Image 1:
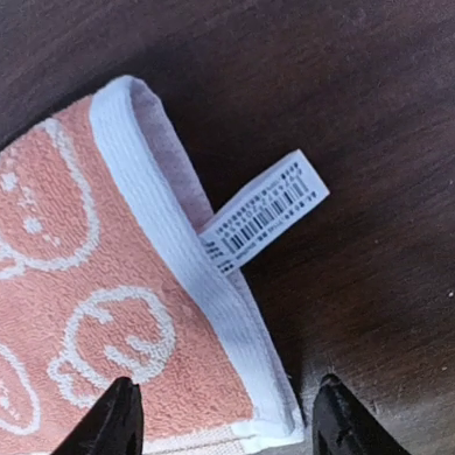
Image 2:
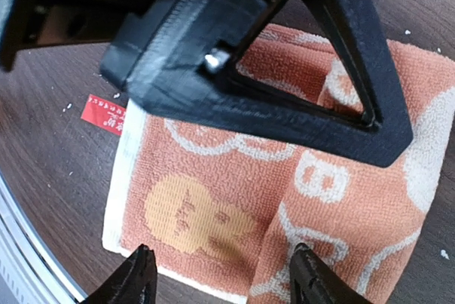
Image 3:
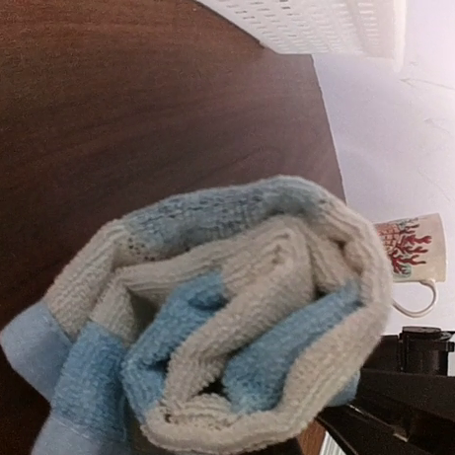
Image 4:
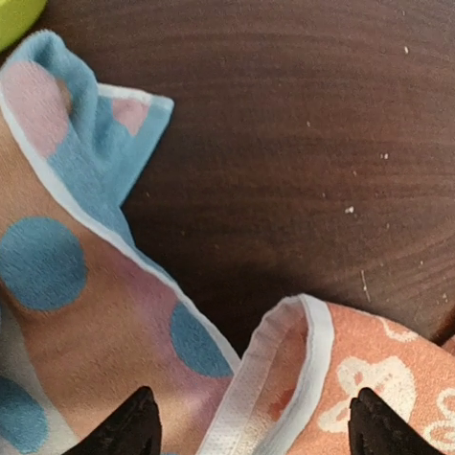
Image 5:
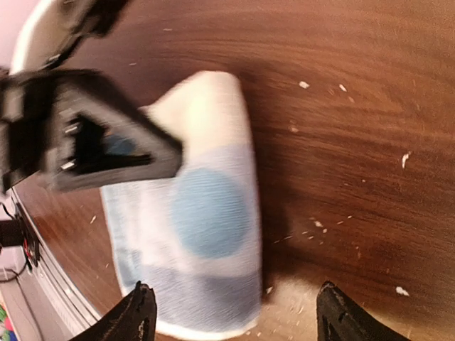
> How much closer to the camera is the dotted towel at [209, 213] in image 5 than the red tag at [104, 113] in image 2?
0.9 in
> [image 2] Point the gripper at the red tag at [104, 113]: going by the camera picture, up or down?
up
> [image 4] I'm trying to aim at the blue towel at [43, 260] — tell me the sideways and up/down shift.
3.7 in left and 1.1 in up
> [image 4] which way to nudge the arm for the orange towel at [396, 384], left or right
right
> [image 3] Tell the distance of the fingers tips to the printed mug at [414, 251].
13.7 in
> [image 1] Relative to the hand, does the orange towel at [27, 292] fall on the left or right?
left
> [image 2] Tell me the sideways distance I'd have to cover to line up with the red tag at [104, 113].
2.6 in left
